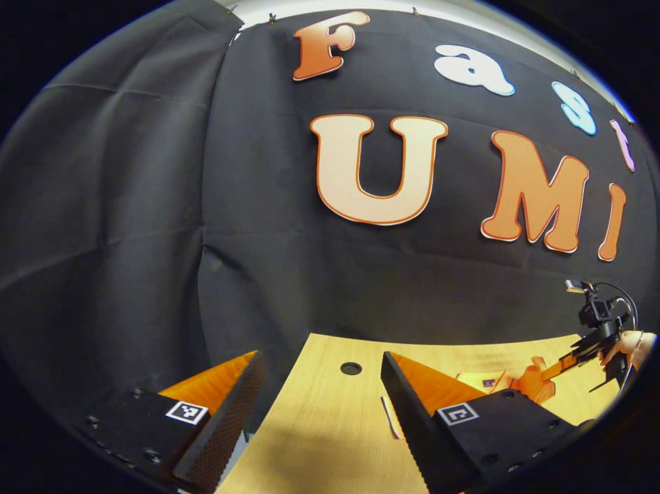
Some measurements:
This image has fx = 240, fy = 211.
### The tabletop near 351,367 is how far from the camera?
524 mm.

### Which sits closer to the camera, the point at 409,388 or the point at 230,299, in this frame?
The point at 409,388.

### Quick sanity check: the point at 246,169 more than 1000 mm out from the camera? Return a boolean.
False

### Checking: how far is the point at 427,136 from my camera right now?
459 mm.

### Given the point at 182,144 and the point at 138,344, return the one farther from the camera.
The point at 182,144.

